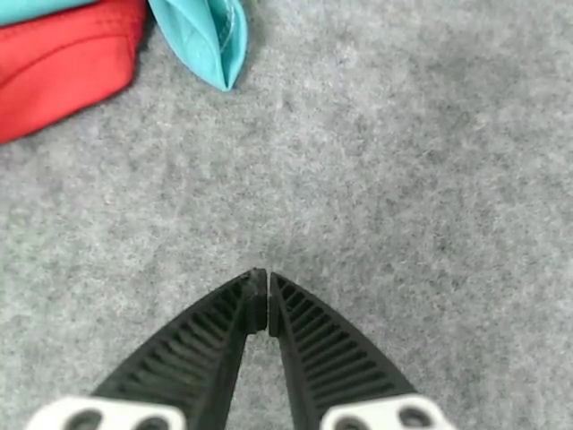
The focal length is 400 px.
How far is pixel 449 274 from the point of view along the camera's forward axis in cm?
14.0

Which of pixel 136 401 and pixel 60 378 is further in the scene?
pixel 60 378

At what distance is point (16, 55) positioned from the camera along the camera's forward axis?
121mm

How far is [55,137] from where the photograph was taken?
0.14 meters

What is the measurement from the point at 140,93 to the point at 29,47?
0.110 feet

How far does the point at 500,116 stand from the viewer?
0.15 meters

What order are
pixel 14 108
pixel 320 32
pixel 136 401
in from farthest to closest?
pixel 320 32, pixel 14 108, pixel 136 401

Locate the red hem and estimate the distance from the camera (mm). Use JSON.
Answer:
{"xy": [63, 63], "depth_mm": 126}

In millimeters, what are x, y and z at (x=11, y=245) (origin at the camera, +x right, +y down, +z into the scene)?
(-94, 10, 133)

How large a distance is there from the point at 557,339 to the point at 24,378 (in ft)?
0.59

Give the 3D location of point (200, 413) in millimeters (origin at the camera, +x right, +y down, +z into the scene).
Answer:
(-17, 36, 74)

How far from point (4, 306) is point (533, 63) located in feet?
0.66

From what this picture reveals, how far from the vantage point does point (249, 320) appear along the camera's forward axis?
0.371 ft

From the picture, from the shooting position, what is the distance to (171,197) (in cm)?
13.7

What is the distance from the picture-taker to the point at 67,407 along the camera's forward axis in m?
0.07

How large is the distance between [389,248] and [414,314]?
0.94 inches

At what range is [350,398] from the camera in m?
0.08
